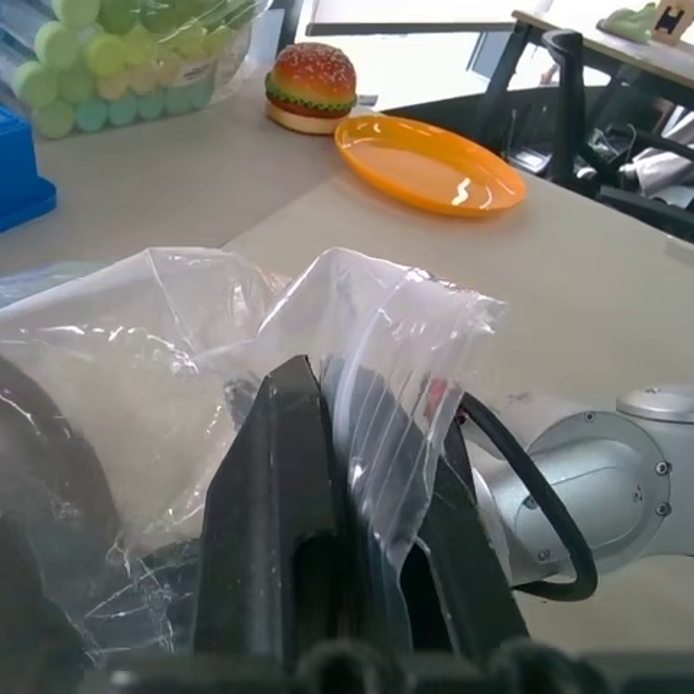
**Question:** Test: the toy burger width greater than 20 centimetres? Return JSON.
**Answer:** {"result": false}

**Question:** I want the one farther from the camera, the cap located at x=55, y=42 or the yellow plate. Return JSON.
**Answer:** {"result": "yellow plate"}

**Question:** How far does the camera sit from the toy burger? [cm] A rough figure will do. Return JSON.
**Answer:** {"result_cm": 55}

